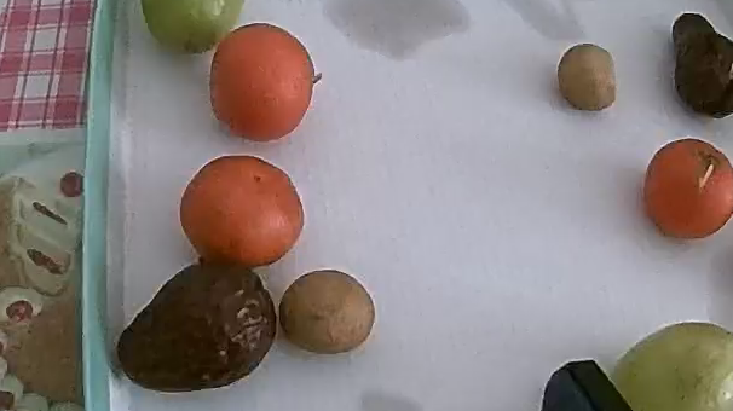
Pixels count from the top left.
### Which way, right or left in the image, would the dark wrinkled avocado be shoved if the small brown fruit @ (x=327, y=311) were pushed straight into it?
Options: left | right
left

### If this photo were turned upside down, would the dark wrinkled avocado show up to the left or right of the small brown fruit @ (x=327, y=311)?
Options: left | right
right

